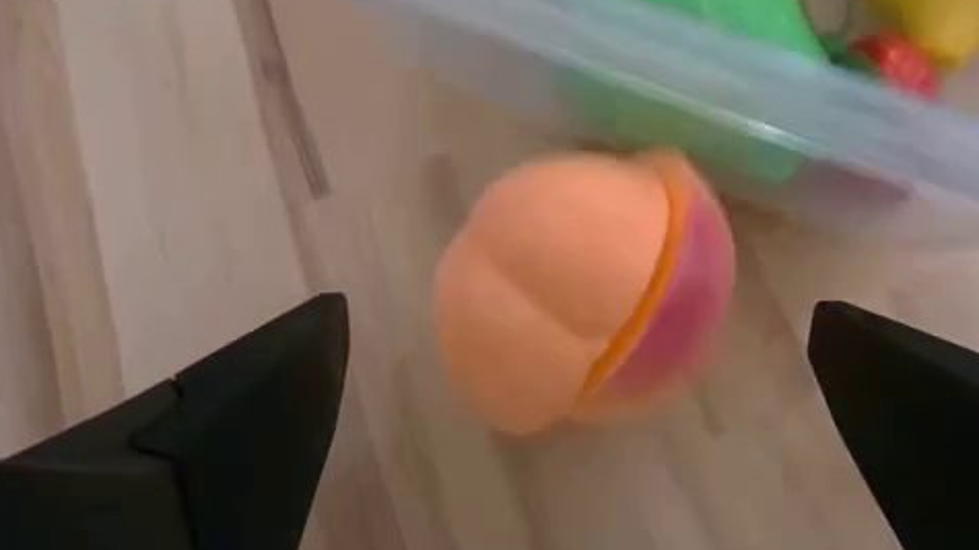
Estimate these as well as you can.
Question: Shift needed to aim at the tupperware at (724, 85), excluding any forward motion (metres)? Format: JSON Count right and down as positive.
Answer: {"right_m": 0.02, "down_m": -0.04}

Question: Would you say the red berry at (903, 66) is left or right of the gripper? Format: JSON
Answer: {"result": "right"}

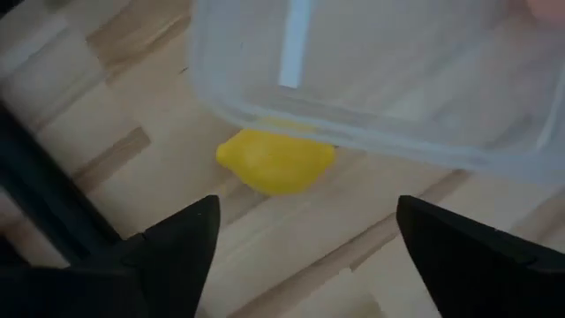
Question: Would you say the yellow lemon is left or right of the gripper? Format: JSON
Answer: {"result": "left"}

